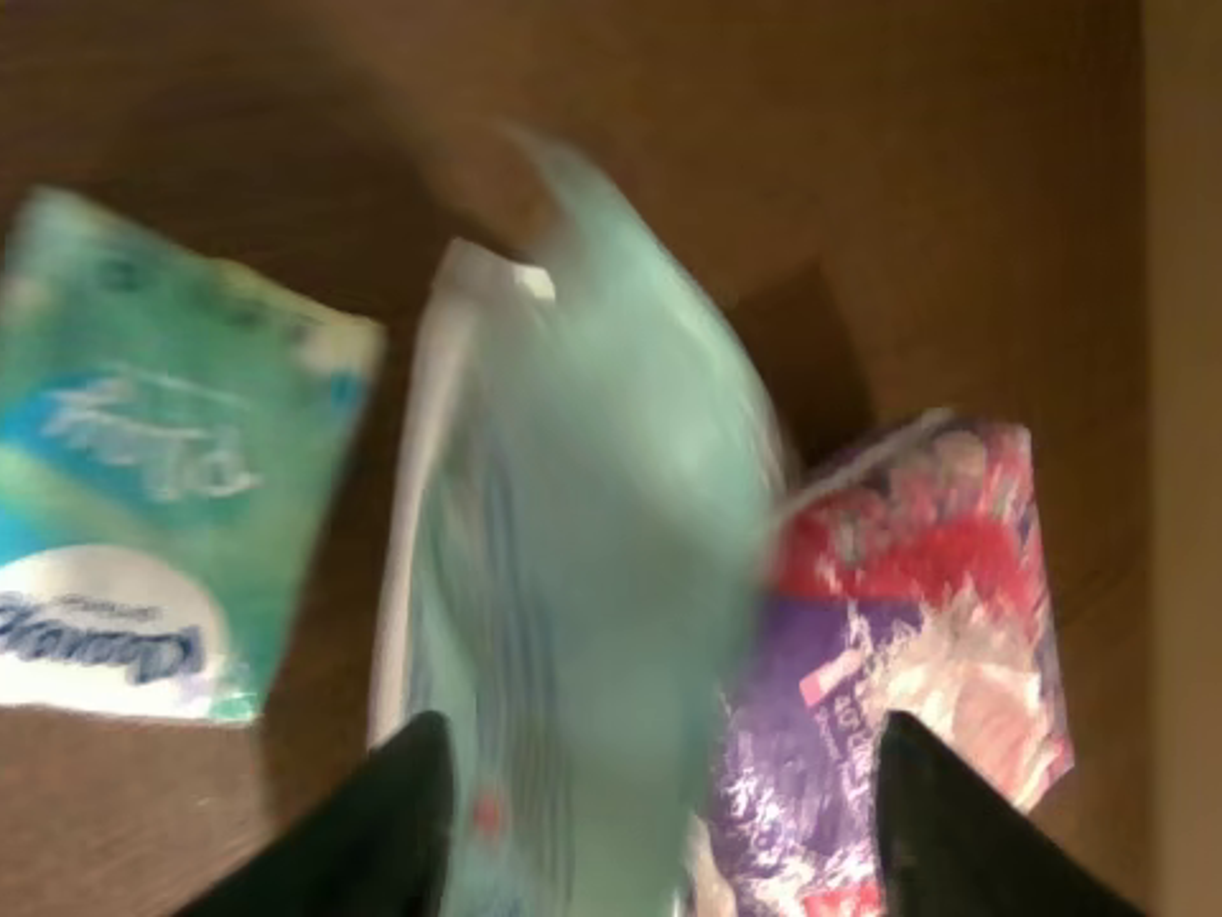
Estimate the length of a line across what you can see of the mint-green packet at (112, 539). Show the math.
Physical span ≈ 7.4 cm
Edge pixels: (52, 705), (214, 260)
Span in the image = √((214 − 52)² + (705 − 260)²) = 474 px
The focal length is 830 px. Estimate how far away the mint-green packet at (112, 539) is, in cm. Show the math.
Distance from the camera = focal length × physical span / span in the image = 830 × 7.4 / 474 = 13.0 cm
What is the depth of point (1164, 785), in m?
0.422
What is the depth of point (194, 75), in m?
0.152
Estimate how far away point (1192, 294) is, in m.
0.354
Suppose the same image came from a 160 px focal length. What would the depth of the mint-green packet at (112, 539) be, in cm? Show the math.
Distance from the camera = focal length × physical span / span in the image = 160 × 7.4 / 474 = 2.5 cm
